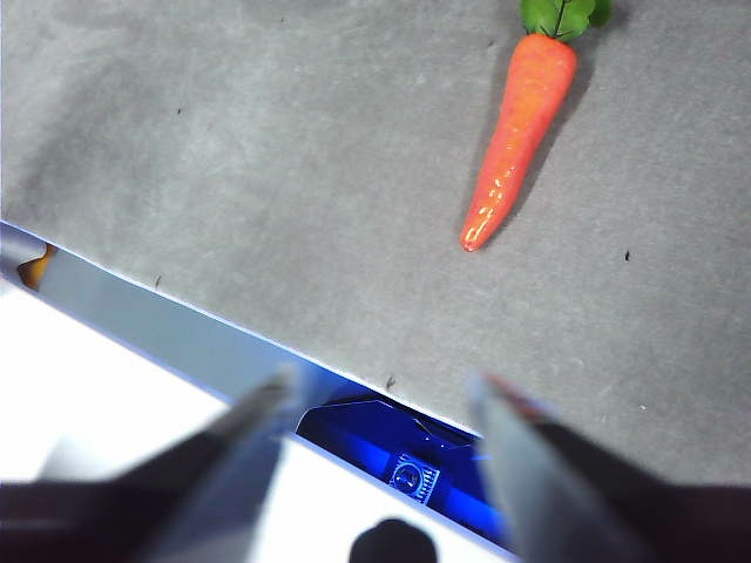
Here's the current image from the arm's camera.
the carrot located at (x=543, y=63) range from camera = 320 mm
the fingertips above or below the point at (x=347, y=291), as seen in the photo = below
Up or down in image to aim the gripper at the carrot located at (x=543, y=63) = up
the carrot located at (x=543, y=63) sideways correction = right by 96 mm
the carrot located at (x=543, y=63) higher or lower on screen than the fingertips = higher
